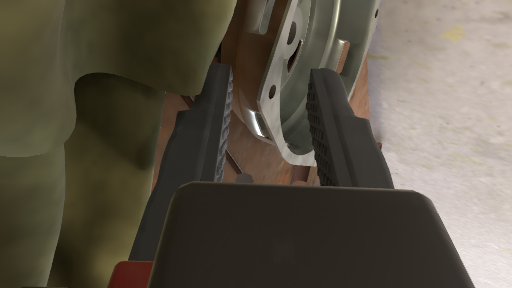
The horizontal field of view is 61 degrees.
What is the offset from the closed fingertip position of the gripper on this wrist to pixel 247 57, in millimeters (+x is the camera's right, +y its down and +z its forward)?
(-9, -13, 7)

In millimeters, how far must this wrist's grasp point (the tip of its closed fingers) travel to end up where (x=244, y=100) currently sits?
23

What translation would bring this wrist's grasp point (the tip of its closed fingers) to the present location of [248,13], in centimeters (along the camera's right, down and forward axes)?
(-0.8, -2.9, 0.3)

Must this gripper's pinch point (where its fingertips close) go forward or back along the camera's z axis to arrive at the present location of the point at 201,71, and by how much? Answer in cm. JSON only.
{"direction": "back", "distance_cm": 4.8}

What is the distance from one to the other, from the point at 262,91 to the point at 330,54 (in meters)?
0.128

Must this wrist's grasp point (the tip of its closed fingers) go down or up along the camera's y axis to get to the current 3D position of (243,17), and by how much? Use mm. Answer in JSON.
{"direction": "up", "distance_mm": 28}

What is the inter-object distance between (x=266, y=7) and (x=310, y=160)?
3.35 inches

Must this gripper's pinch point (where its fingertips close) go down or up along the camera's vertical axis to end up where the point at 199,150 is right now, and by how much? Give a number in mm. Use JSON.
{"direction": "down", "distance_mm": 24}

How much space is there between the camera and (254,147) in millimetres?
256

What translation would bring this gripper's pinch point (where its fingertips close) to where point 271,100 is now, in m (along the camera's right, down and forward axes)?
(0.001, 0.006, 0.001)

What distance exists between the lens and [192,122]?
0.124 m

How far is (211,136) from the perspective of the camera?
11.9 centimetres

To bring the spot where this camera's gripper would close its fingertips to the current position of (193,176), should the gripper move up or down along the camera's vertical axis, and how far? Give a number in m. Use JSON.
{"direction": "down", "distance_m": 0.030}

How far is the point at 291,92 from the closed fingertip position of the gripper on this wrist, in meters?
0.102

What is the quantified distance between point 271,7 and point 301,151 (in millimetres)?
74

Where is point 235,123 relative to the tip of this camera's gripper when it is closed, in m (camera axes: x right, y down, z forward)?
(-0.016, 0.012, 0.058)

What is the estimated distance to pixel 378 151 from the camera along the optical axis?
11.6 centimetres

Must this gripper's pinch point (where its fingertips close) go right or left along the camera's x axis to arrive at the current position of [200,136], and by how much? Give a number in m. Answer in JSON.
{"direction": "left", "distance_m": 0.021}

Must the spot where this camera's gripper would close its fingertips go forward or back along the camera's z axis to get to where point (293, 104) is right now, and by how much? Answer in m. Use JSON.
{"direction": "forward", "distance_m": 0.096}

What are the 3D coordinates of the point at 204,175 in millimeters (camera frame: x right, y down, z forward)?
(-13, 8, 105)
